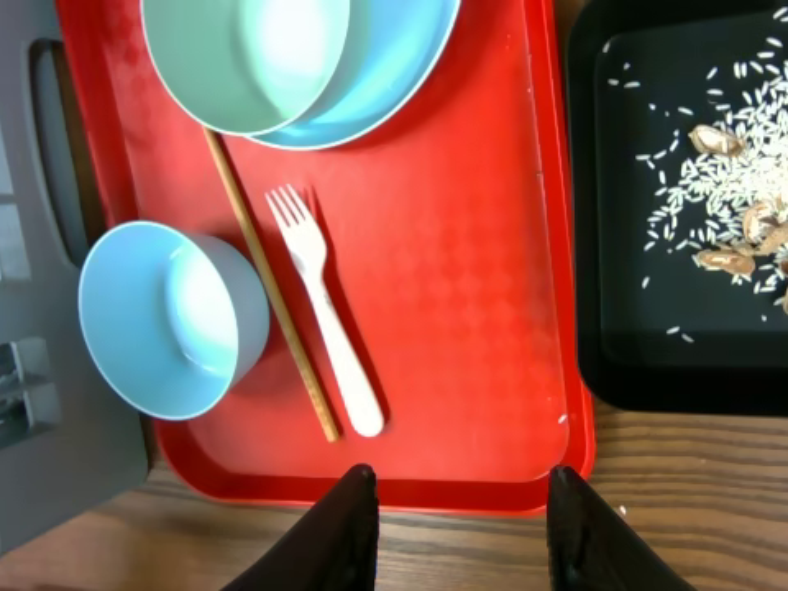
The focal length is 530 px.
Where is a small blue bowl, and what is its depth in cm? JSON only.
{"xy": [163, 320], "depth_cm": 35.9}
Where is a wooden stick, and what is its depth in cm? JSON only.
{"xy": [271, 279], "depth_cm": 33.3}
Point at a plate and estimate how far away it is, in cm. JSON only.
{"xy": [409, 68], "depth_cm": 28.2}
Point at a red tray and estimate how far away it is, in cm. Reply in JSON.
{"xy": [467, 247], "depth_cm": 29.7}
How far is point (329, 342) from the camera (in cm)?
32.8
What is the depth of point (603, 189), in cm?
27.0
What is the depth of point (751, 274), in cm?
25.6
